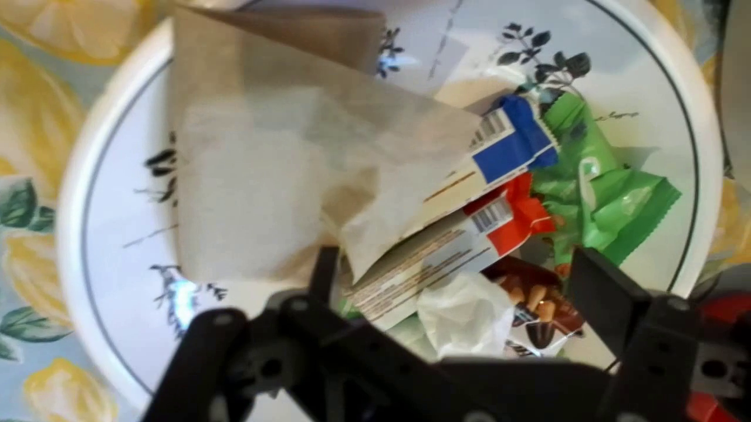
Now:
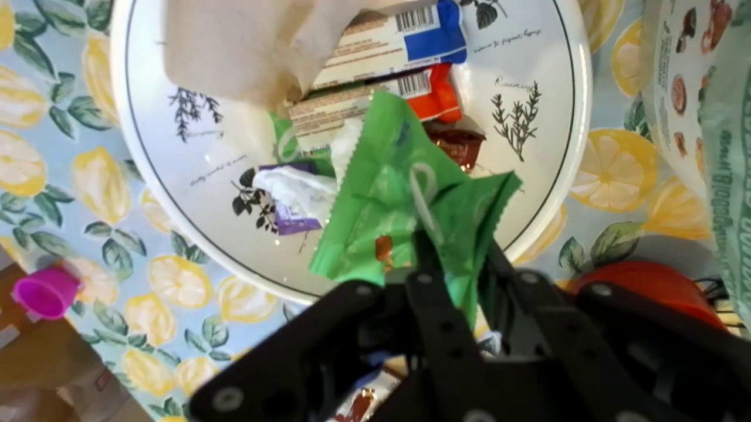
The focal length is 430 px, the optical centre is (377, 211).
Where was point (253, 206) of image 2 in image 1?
hidden
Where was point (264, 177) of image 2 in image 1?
hidden
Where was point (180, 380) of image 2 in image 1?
out of view
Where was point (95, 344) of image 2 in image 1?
out of view
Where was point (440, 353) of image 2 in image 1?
on the gripper
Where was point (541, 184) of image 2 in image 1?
[667, 283]
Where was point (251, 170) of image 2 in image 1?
hidden
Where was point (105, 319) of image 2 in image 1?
out of view
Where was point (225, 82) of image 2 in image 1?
[239, 270]
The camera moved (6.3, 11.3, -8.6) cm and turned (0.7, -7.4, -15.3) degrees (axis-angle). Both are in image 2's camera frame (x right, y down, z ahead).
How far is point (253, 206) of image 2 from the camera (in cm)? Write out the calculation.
Same point in image 1: hidden, so can't triangulate
Depth by eye ~ 39.0 cm
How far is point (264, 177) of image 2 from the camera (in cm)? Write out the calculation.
Same point in image 1: hidden, so can't triangulate
Depth by eye ~ 35.2 cm
